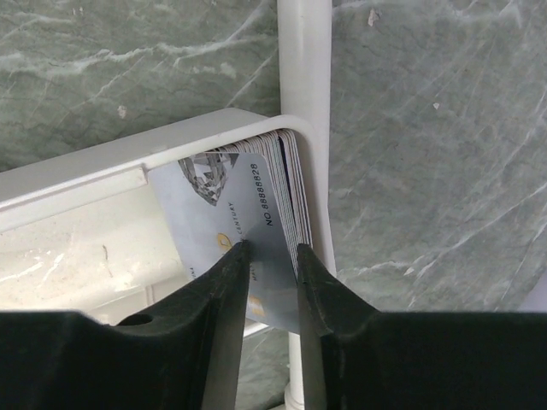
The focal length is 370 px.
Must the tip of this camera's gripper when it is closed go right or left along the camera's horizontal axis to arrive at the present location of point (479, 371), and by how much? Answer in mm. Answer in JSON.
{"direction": "right", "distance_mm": 17}

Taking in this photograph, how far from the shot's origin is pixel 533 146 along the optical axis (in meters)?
0.295

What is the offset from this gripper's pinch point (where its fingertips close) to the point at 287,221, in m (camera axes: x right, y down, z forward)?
(0.006, -0.011, 0.005)

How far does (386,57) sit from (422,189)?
102 mm

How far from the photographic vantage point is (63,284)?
0.197 m

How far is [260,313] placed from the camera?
18.3 cm

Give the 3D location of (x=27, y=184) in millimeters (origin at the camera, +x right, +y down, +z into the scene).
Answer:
(-88, -7, 135)

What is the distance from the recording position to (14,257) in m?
0.183

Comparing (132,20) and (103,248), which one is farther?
(103,248)

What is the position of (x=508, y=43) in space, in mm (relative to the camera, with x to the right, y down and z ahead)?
(159, -109, 242)

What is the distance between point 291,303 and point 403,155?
138 mm

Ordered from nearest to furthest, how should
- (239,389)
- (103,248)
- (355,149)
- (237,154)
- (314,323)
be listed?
(314,323), (237,154), (103,248), (355,149), (239,389)

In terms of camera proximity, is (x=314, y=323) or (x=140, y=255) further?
(x=140, y=255)

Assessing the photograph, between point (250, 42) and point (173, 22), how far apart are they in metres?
0.037

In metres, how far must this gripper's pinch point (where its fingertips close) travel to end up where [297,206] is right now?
0.022

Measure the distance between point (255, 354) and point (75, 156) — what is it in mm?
190

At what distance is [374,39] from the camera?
8.11 inches

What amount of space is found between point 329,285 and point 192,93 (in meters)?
0.127

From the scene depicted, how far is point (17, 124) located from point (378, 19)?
186mm

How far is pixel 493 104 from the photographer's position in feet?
0.854

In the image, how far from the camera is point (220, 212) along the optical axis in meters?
0.169

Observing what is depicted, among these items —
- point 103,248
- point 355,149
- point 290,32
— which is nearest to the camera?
point 290,32

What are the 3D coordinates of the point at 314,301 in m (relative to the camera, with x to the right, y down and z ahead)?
(0.009, 0.022, 0.085)

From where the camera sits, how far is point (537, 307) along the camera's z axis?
1.351ft

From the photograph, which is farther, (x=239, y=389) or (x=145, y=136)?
(x=239, y=389)

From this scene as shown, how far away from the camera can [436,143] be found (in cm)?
25.5

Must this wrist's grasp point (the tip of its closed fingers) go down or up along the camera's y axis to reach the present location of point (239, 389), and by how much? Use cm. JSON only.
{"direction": "down", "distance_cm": 12.4}
